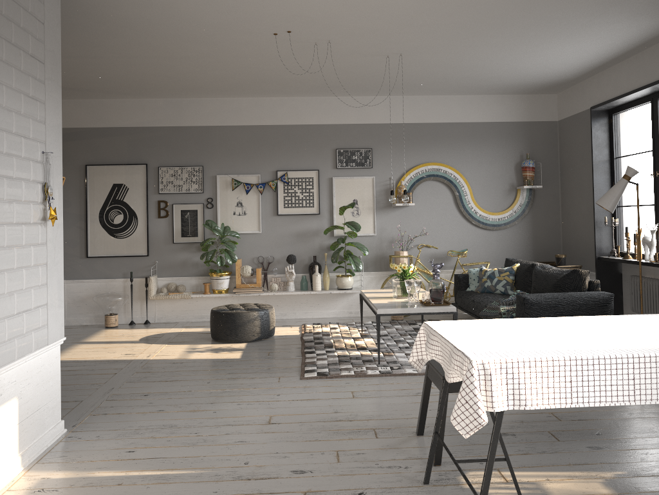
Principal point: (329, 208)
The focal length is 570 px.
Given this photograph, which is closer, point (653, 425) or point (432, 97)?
point (653, 425)

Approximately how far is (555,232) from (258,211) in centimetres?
412

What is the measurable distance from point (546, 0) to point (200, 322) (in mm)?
5542

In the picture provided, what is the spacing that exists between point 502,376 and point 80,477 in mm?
2252

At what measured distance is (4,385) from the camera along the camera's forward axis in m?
2.93

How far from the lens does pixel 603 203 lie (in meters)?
4.78

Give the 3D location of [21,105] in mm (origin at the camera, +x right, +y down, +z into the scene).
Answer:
(-1684, -563, 3113)

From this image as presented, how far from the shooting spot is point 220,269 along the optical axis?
7417mm

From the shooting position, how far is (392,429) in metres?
3.53

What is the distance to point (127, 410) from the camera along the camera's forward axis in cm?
398

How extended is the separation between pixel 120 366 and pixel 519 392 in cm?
422

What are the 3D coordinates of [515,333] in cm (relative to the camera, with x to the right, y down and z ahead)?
(82, 55, 250)

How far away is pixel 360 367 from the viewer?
493 cm

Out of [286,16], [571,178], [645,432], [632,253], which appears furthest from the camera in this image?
[571,178]

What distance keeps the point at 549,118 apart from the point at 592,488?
611cm

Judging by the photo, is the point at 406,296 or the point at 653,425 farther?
the point at 406,296

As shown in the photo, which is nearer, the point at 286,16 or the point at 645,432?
the point at 645,432

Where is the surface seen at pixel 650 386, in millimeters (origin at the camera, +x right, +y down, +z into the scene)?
(1167, 646, 2071)

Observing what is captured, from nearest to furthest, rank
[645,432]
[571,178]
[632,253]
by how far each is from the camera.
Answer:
[645,432]
[632,253]
[571,178]

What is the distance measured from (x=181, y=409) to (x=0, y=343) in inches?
58.2

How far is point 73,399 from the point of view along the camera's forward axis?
14.0 ft

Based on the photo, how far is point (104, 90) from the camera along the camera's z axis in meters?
7.15

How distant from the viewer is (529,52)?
19.4 feet
